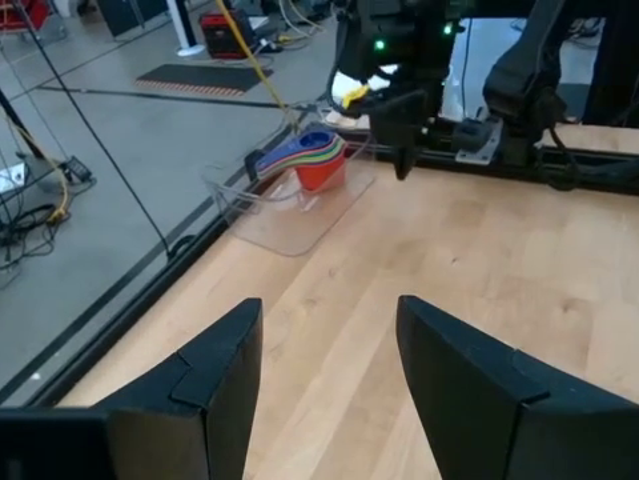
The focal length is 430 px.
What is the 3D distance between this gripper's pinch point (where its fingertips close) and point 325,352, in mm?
377

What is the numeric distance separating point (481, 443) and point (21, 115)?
4.298m

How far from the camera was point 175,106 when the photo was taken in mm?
3447

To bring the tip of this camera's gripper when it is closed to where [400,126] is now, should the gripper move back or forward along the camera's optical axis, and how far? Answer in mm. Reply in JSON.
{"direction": "forward", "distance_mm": 356}

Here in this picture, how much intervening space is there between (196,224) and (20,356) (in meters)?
0.943

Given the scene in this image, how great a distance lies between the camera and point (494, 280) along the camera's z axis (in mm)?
515

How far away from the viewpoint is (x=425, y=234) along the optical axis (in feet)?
1.948

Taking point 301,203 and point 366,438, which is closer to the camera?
point 366,438

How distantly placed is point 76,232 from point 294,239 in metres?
2.094

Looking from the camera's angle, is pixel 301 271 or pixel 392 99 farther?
pixel 301 271

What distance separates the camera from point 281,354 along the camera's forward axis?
48.1 cm

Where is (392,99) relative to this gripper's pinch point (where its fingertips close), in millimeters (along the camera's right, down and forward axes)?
(74, -172, 363)

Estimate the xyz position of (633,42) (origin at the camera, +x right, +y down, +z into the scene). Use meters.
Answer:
(0.551, -0.348, 0.790)

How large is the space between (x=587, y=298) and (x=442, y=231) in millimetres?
184

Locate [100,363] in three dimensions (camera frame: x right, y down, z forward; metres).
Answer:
(-0.268, 0.151, 0.508)

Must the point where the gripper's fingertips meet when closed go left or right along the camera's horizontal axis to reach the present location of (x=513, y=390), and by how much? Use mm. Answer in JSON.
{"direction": "right", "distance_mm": 24}

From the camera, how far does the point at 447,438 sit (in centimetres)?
8.1

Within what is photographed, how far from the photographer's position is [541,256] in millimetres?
531

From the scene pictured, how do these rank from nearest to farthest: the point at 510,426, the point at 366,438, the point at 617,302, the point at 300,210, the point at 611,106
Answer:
the point at 510,426
the point at 366,438
the point at 617,302
the point at 300,210
the point at 611,106

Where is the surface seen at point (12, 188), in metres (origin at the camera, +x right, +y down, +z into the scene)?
(-1.827, -0.306, 2.442)

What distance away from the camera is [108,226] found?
7.453ft

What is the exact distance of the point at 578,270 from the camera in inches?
20.01

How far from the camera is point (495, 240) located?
0.564 m

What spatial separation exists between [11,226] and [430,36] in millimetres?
2647

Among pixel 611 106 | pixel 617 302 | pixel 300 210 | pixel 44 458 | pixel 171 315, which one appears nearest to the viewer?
pixel 44 458

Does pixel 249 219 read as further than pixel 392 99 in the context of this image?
Yes

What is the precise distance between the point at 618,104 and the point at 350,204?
0.588 metres
